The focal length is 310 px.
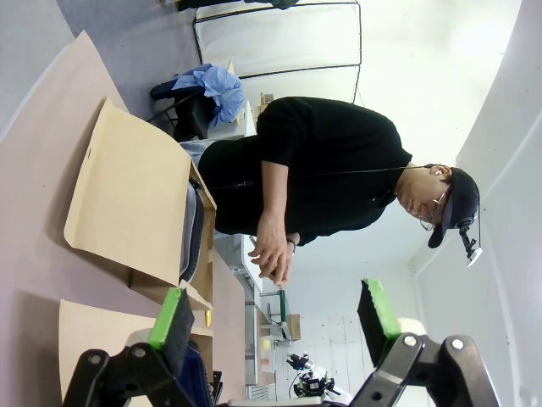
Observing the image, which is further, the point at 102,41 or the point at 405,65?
the point at 405,65

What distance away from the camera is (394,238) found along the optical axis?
11.769ft

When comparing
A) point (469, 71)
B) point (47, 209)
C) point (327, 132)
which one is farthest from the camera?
point (469, 71)

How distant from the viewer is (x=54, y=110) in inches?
11.17

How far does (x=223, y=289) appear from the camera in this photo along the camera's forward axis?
0.953 m

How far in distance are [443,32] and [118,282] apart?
305.0 centimetres

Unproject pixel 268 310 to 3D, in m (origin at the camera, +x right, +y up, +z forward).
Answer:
(-0.017, -0.878, 2.535)

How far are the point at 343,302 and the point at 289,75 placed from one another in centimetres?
270.2

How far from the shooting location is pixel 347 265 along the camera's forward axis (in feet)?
13.096

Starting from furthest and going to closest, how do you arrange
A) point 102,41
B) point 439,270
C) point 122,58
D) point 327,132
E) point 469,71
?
point 439,270, point 469,71, point 122,58, point 102,41, point 327,132

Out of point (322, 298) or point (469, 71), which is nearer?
point (469, 71)

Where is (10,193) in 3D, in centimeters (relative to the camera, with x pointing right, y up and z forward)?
(-25.2, 1.4, 22.0)

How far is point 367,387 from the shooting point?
73 millimetres

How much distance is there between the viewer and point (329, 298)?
3.694 meters

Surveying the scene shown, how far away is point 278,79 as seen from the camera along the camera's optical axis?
2931 mm

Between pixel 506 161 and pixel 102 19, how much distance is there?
339.9 cm

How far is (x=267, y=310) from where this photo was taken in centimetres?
246.6

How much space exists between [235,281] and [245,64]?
94.90 inches

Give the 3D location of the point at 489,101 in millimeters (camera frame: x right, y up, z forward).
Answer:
(2312, 1126, 2517)

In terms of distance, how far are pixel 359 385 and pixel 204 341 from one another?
10.419 feet

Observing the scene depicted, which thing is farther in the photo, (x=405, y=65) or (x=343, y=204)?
(x=405, y=65)

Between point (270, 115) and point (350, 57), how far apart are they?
236.9 cm

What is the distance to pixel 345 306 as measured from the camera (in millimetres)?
3591
